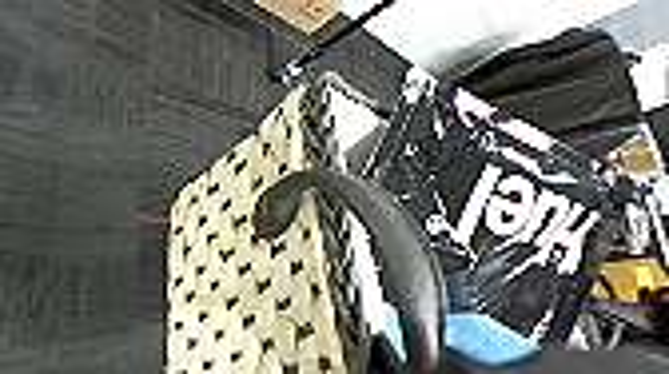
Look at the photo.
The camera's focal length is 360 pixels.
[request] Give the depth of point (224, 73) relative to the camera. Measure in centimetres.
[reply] 112.1 centimetres.
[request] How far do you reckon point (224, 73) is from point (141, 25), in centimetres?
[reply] 25.5 centimetres.
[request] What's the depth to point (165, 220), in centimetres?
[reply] 87.6 centimetres.
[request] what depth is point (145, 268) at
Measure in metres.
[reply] 0.809 metres.
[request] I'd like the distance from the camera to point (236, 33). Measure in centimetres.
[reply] 120.0 centimetres.
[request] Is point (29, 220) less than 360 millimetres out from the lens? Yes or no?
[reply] No.
